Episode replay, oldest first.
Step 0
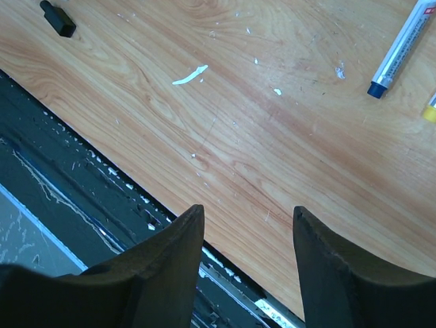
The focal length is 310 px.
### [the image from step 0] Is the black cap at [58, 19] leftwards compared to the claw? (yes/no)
yes

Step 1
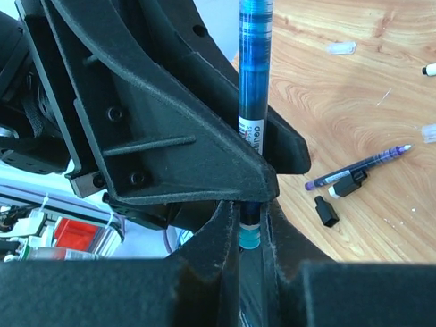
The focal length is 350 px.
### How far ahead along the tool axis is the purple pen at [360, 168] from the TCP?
12.3 centimeters

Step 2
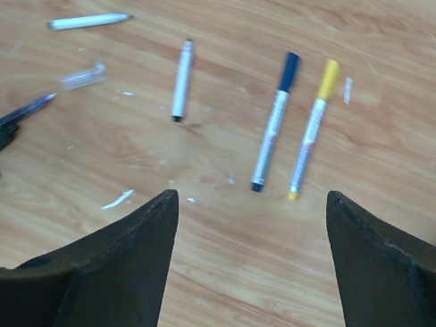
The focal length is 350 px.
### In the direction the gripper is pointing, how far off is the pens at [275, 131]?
14.8 centimeters

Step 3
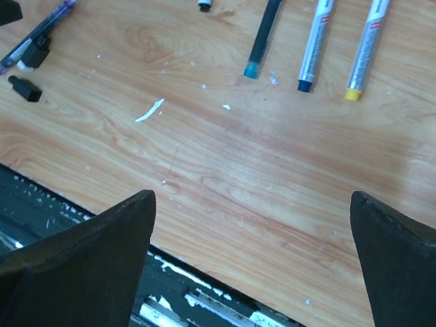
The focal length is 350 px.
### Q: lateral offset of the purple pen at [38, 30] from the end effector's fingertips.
19.7 centimeters to the left

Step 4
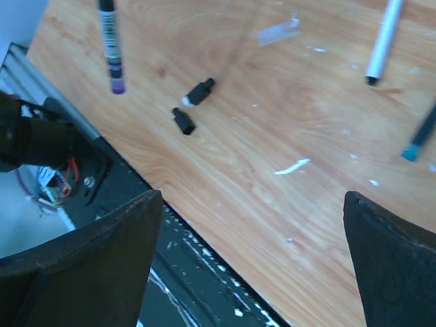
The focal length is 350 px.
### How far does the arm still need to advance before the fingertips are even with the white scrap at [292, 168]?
10.5 centimeters

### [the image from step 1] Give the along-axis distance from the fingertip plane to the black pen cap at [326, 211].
9.5 centimeters

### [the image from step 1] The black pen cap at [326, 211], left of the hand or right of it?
right

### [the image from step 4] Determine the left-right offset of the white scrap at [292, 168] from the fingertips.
3.9 centimeters to the right

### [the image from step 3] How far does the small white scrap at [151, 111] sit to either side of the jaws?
8.3 centimeters to the left

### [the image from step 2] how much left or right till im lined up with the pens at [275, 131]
2.6 centimeters to the right

